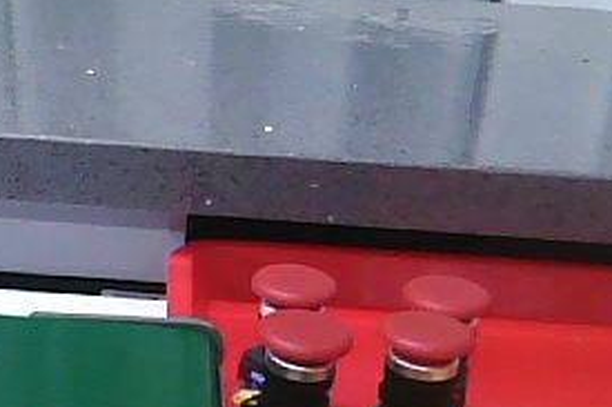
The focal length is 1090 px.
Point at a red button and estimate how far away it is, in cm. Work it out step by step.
Location: (308, 339)
Endpoints: (261, 338), (350, 338)
Span in pixels = 350 − 261 = 89 px
Real span ≈ 3.5 cm
Distance = focal length × real span ÷ span in pixels = 1090 × 3.5 ÷ 89 = 42.9 cm
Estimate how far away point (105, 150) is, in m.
0.595
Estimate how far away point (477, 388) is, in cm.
55.4
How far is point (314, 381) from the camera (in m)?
0.428
